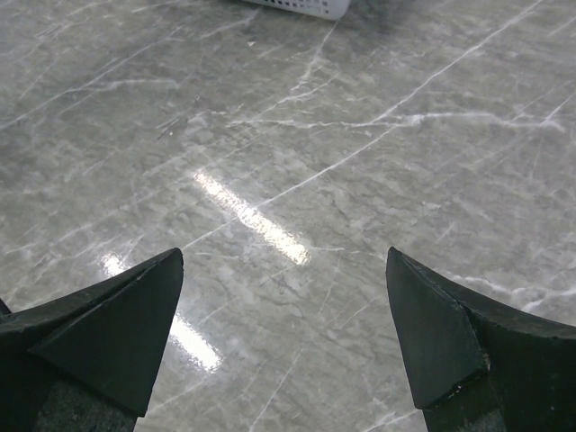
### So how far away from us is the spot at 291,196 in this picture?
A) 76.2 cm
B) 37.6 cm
B

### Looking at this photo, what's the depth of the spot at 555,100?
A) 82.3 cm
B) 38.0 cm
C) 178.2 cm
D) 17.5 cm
B

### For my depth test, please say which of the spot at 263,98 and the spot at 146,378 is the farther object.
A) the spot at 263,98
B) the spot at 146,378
A

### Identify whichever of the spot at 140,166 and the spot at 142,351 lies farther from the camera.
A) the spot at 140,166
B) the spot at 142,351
A

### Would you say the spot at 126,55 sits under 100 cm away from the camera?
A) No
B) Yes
B

